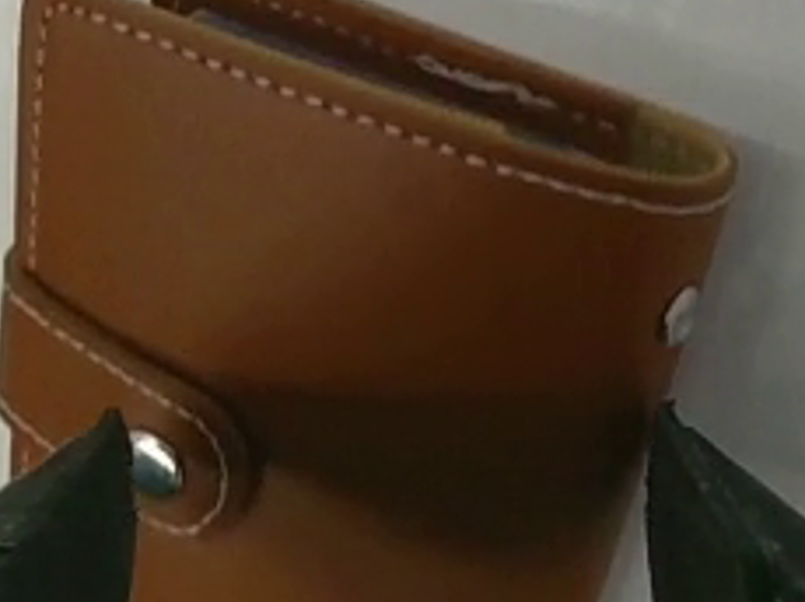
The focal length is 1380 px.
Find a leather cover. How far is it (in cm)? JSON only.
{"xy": [358, 253], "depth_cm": 14.1}
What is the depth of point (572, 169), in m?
0.132
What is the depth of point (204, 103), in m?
0.142
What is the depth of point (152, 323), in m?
0.155
